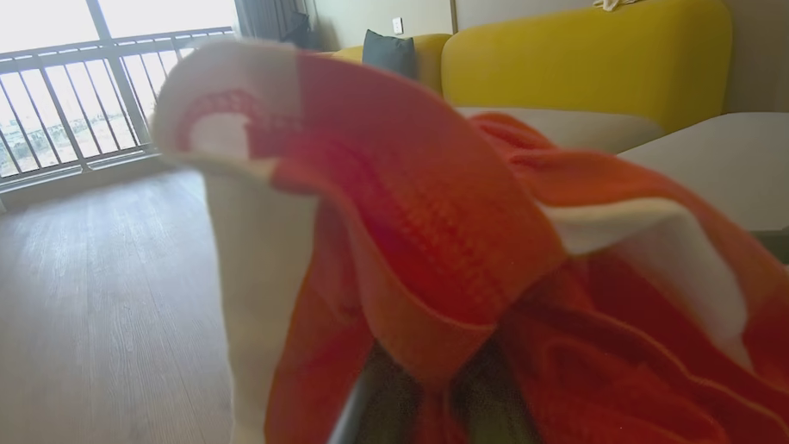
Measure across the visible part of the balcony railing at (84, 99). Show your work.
Real size ≈ 76.1 cm
Edges: (77, 44), (93, 161)
Apparent size = √((93 − 77)² + (161 − 44)²) = 118 px
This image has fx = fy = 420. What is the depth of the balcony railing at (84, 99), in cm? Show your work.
Depth = focal length × real size ÷ apparent size = 420 × 76.1 ÷ 118 = 270.9 cm
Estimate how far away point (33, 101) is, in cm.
257.5
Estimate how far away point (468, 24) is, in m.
1.993
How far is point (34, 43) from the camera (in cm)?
252.4
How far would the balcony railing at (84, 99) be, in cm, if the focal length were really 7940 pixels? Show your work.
Depth = focal length × real size ÷ apparent size = 7940 × 76.1 ÷ 118 = 5120.6 cm
